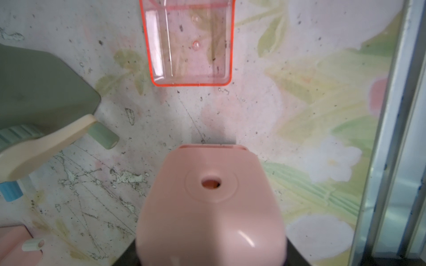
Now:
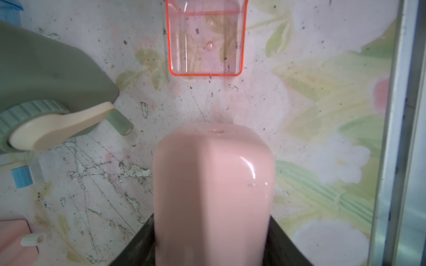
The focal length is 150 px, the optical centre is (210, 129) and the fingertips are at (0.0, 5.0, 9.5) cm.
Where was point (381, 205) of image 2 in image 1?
[367, 200]
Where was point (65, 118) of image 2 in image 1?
[39, 143]
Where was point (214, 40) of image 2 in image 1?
[200, 38]
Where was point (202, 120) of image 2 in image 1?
[192, 126]
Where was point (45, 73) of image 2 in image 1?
[7, 97]
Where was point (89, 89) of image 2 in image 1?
[64, 104]
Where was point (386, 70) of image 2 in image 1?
[384, 69]
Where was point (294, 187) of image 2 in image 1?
[286, 186]
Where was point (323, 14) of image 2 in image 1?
[322, 7]
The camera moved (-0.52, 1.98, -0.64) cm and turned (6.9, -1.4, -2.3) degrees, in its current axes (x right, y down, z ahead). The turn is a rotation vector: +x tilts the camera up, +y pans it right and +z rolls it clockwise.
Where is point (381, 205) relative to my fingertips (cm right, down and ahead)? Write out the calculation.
Match in image 1: (367, 200)
Lens distortion: small
With the camera's turn undone = (367, 200) rotated by (-6.9, 1.4, 2.3) degrees = (383, 233)
Disparity in y = 233 - 205 = 28 px
Pixels from centre = 233 - 129 = 104 px
Depth = (focal length · move down - pixels from centre · move ahead) / disparity = (150 · 1.98 - 104 · (-0.64)) / 28 = (297 - (-66.56)) / 28 = 363.56 / 28 = 13.0 cm
Right of the camera ≈ 14.9 cm
Down from the camera ≈ 6.3 cm
From the fingertips = (right, down, depth) - fingertips = (14.9, 6.3, 13.0) - (0.0, 5.0, 9.5) = (14.9, 1.3, 3.5) cm
Would closing now pinch that exact spot? no
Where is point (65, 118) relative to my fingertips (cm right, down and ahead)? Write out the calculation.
Match in image 1: (39, 143)
Lens distortion: small
With the camera's turn undone = (39, 143) rotated by (-6.9, 1.4, 2.3) degrees = (44, 154)
Disparity in y = 154 - 118 = 36 px
Pixels from centre = 154 - 129 = 25 px
Depth = (focal length · move down - pixels from centre · move ahead) / disparity = (150 · 1.98 - 25 · (-0.64)) / 36 = (297 - (-16)) / 36 = 313 / 36 = 8.7 cm
Right of the camera = (x - centre x) · depth / focal length = (65 - 210) · 8.7 / 150 = -8.4 cm
Down from the camera = (y - centre y) · depth / focal length = (118 - 129) · 8.7 / 150 = -0.6 cm
From the fingertips = (right, down, depth) - fingertips = (-8.4, -0.6, 8.7) - (0.0, 5.0, 9.5) = (-8.4, -5.6, -0.8) cm
Would closing now pinch that exact spot? no
